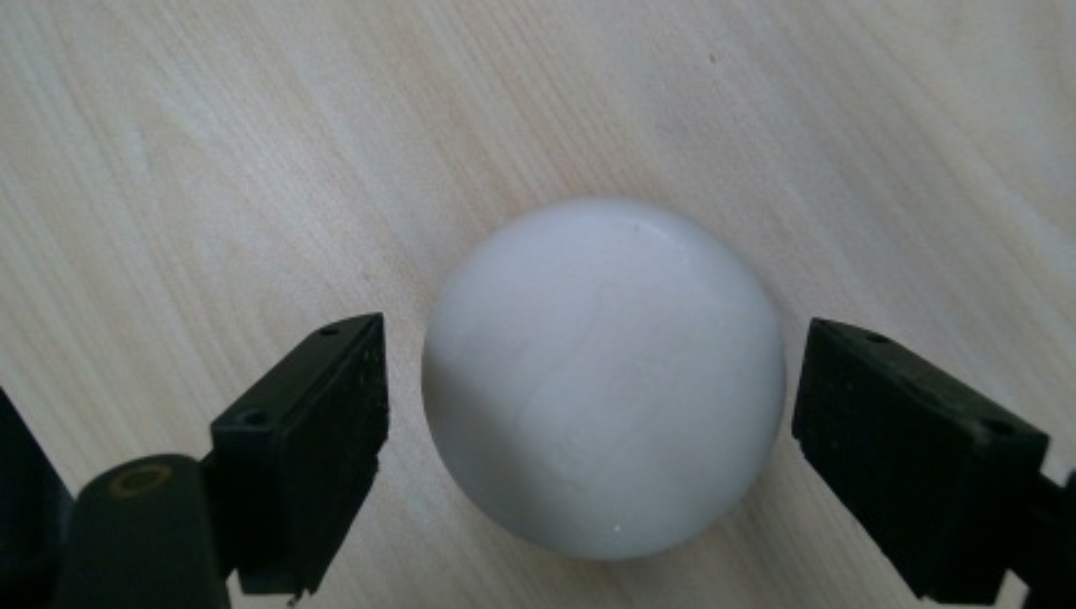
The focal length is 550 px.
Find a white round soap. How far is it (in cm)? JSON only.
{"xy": [602, 361], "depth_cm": 9.3}
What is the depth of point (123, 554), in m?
0.05
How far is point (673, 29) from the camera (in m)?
0.12
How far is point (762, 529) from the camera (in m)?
0.13
